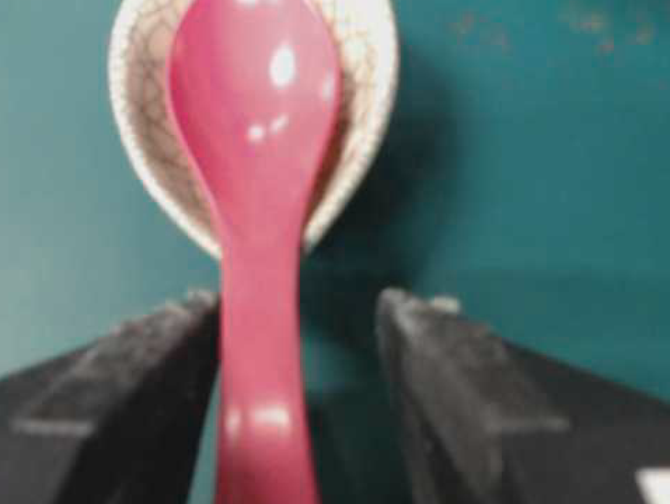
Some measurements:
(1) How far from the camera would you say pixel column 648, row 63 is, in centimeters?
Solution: 22.3 cm from the camera.
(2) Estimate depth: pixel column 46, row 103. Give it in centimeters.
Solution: Approximately 22.9 cm.
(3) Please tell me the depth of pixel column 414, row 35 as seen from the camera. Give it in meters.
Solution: Somewhere near 0.232 m.
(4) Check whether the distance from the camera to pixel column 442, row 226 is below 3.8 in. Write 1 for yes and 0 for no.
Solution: 0
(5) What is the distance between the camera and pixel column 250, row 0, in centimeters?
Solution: 20.6 cm.
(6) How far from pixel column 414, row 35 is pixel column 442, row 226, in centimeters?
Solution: Estimated: 5.5 cm.
